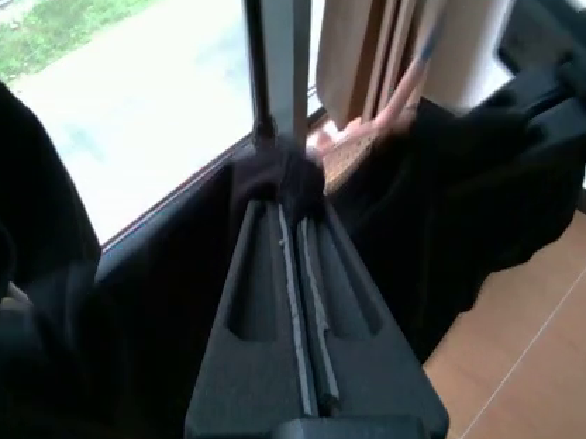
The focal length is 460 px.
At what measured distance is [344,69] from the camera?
1311 mm

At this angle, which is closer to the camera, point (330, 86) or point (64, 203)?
point (64, 203)

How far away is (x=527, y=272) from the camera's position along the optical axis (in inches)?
53.62

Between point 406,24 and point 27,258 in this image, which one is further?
point 406,24

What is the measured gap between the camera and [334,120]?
1492 mm

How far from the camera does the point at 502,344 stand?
1.26m

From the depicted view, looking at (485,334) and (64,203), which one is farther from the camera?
(485,334)

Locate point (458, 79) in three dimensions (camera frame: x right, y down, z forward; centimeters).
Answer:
(47.3, -40.5, 136.5)

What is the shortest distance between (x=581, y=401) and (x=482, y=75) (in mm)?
883

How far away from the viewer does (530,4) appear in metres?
0.26

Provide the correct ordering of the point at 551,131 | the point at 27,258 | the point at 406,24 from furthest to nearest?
the point at 406,24
the point at 27,258
the point at 551,131

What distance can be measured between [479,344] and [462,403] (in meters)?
0.17

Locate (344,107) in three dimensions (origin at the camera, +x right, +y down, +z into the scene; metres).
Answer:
(0.154, -0.343, 1.423)

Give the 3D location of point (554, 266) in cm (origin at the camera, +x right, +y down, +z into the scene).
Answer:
(74.3, 13.5, 137.2)

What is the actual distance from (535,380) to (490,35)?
895 mm

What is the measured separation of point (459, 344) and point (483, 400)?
14.7cm

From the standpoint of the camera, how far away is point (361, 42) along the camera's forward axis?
1208mm

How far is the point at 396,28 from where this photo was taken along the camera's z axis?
116.5 centimetres

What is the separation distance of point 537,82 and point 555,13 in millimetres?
35

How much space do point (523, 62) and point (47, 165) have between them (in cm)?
42.5

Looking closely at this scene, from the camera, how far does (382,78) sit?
4.289ft

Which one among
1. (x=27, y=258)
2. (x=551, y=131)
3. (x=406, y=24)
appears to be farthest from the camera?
(x=406, y=24)

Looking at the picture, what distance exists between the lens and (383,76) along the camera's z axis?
1.30m
